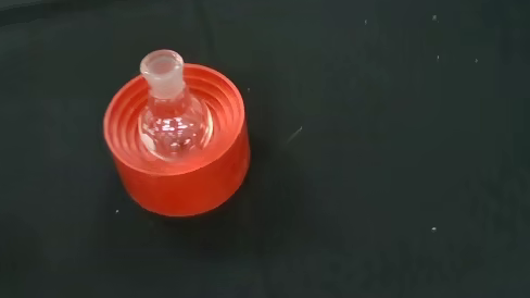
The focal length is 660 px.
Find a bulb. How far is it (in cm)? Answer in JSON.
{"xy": [176, 124], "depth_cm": 42.4}
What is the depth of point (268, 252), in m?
0.41
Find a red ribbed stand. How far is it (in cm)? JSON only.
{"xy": [186, 188], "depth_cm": 41.6}
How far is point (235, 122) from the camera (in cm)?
42.8
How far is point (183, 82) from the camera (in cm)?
41.4
